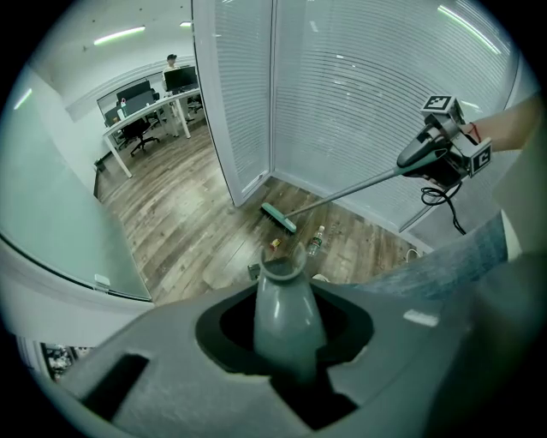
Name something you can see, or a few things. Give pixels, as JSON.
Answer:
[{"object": "clear bottle", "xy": [316, 241]}, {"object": "grey dustpan handle", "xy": [287, 313]}]

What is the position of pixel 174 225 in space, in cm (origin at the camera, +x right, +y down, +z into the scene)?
(-77.0, 5.5, 85.9)

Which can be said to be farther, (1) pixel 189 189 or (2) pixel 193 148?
(2) pixel 193 148

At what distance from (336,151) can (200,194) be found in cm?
112.3

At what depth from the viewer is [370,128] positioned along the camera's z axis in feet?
1.677

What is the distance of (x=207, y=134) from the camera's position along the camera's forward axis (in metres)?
1.859

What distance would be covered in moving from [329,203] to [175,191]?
1.430 m

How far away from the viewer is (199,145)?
5.264 ft

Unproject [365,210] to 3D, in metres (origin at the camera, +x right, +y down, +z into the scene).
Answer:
(0.739, -0.068, 0.906)

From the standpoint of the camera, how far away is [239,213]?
935 mm

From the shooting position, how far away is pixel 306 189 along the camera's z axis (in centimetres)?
108.2

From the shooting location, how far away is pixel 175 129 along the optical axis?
71.54 inches

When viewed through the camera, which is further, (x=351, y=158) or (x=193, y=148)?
(x=193, y=148)

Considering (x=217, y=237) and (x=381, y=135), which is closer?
(x=381, y=135)

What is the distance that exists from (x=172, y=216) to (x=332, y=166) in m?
1.302

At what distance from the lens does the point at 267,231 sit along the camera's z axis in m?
0.857

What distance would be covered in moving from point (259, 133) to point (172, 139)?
2.354 metres

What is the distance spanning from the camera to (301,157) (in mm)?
912
